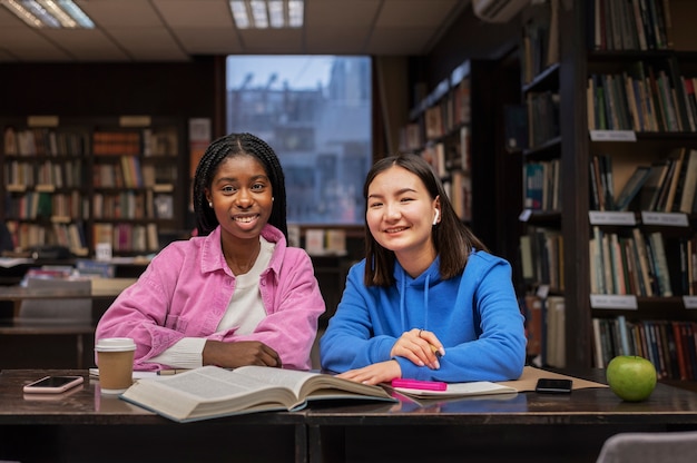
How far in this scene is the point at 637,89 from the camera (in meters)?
3.83

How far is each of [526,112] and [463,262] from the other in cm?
296

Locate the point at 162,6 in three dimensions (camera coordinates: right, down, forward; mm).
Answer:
(-1477, -1785, 6875)

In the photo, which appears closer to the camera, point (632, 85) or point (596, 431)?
point (596, 431)

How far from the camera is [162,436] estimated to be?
4.70 feet

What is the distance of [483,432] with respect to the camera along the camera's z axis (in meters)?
1.43

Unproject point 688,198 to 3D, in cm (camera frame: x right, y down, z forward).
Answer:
(147, -14, 376)

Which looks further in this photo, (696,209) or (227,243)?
(696,209)

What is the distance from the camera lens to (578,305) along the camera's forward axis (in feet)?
12.6

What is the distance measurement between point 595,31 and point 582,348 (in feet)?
4.57

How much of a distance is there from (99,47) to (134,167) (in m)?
1.25

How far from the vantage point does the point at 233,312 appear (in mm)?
1985

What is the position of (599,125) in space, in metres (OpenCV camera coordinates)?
(1.11, -0.47, 3.84)

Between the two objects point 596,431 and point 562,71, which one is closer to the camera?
point 596,431

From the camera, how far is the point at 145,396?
4.40 feet

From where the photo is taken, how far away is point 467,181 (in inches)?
251

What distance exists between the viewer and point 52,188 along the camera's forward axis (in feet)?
29.0

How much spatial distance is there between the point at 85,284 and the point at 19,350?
400 millimetres

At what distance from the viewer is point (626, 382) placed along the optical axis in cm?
143

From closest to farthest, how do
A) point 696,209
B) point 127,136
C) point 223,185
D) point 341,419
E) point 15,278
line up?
point 341,419 < point 223,185 < point 696,209 < point 15,278 < point 127,136

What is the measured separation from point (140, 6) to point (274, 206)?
5.25 metres

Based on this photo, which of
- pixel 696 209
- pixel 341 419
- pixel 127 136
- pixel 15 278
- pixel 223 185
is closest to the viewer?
pixel 341 419

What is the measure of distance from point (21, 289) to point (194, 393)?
9.82ft
